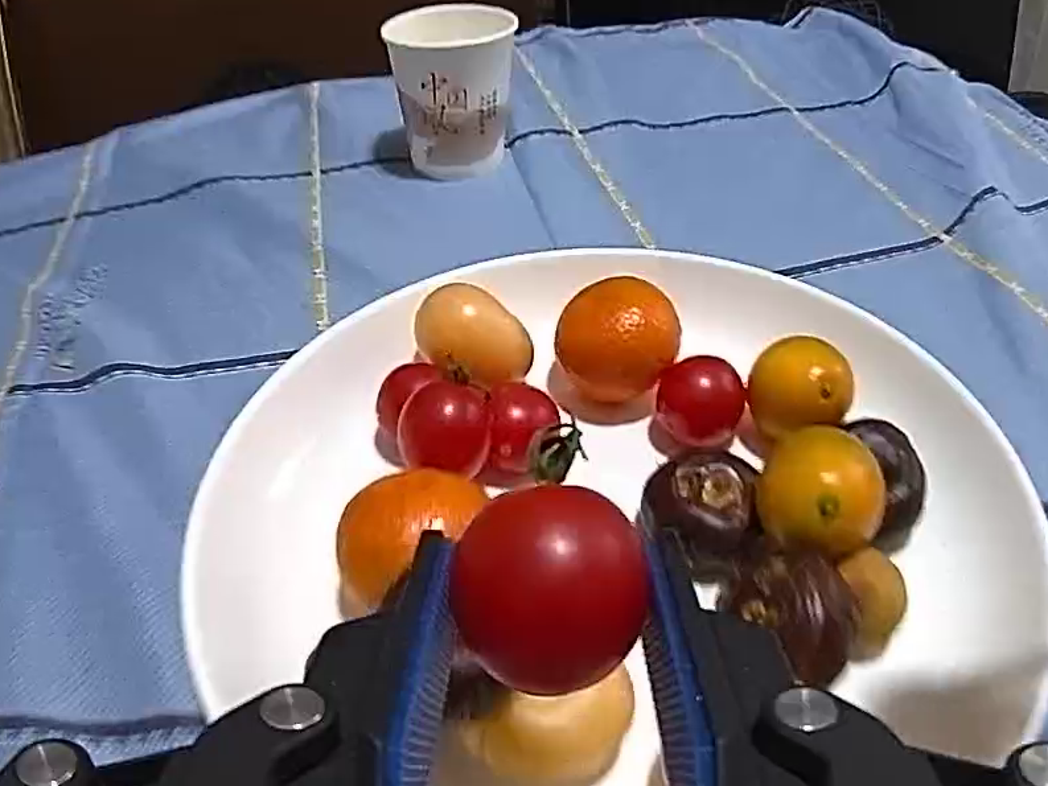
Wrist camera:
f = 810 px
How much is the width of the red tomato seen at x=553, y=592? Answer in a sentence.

The red tomato seen at x=553, y=592 is approximately 0.027m in width.

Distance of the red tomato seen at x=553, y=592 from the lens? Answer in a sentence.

Looking through the camera, the red tomato seen at x=553, y=592 is about 0.103m away.

